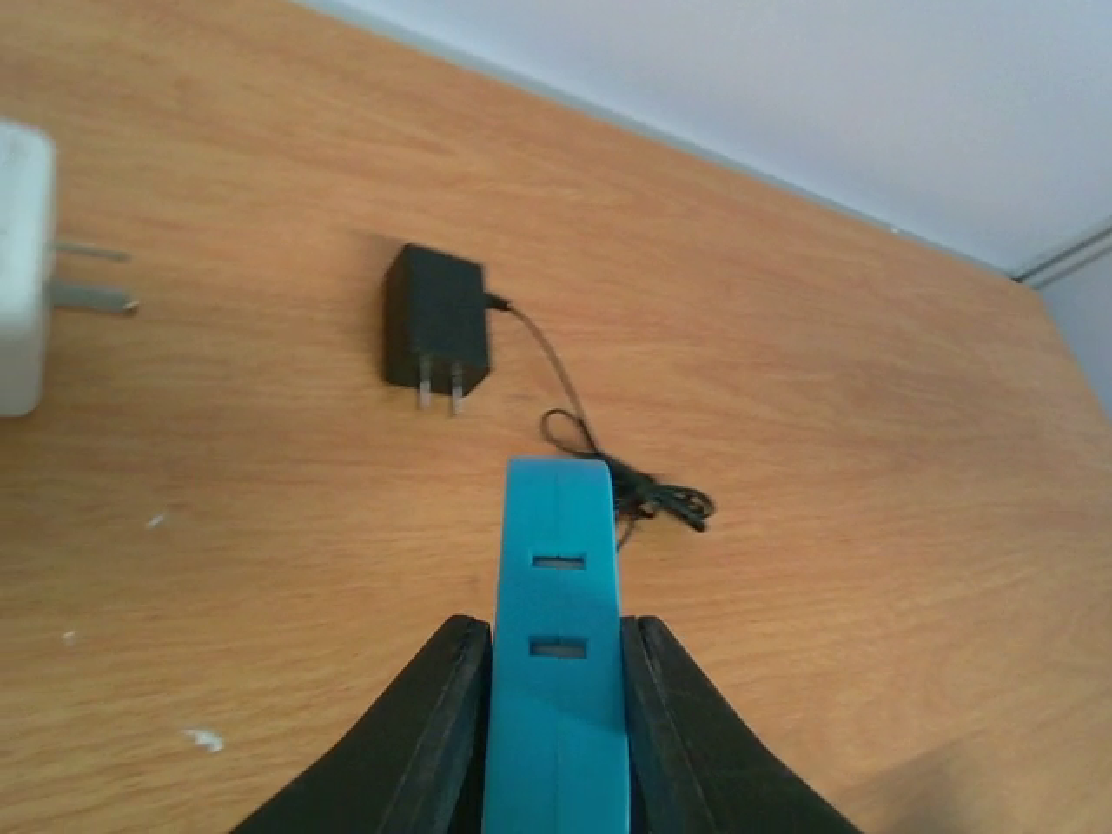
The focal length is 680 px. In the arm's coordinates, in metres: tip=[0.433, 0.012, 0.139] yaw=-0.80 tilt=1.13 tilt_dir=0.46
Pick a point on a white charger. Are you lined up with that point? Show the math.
White charger: at (28, 294)
Where the gripper would land if it went straight down: (555, 652)
Error right in the image ≈ -0.092 m
Error up in the image ≈ 0.076 m
Image right, in the arm's axes = (cos(yaw), sin(yaw)) = (cos(-0.80), sin(-0.80)) = (0.697, -0.717)
Image up, in the arm's axes = (-sin(yaw), cos(yaw)) = (0.717, 0.697)
Move = error right * image right + error up * image up = -0.092 * (0.697, -0.717) + 0.076 * (0.717, 0.697) = (-0.010, 0.119) m
Target = tip + move = (0.433, 0.012) + (-0.010, 0.119) = (0.423, 0.131) m
Length of the move = sqrt((-0.010)^2 + 0.119^2) = 0.119 m
Lined up (within 0.02 m)? 0.119 >= 0.02, so no
